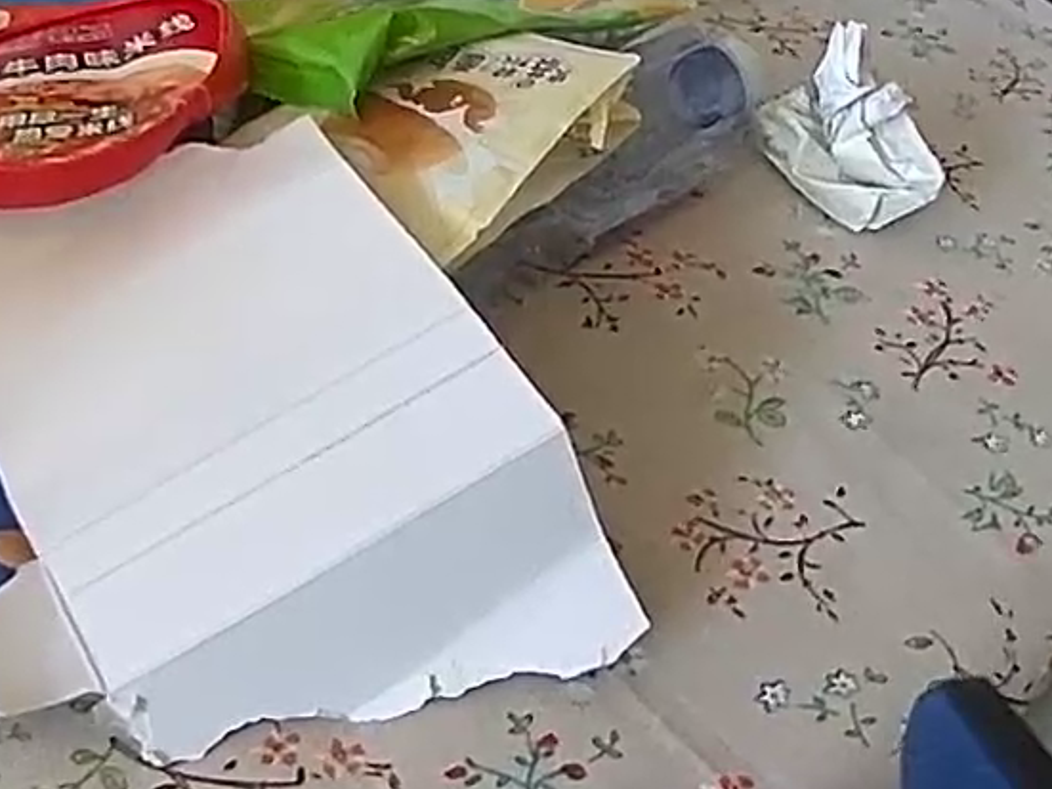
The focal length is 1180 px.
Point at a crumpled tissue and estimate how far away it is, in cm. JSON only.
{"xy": [852, 136], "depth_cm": 39.1}
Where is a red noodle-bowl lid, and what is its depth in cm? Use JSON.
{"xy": [69, 94], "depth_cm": 33.6}
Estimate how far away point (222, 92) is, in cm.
33.4
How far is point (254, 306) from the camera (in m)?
0.294
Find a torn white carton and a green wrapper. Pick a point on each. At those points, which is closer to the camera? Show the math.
Torn white carton: pixel (262, 457), depth ~ 27.9 cm
Green wrapper: pixel (398, 18), depth ~ 34.6 cm
Depths: 27.9 < 34.6
Answer: torn white carton
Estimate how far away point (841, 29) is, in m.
0.376
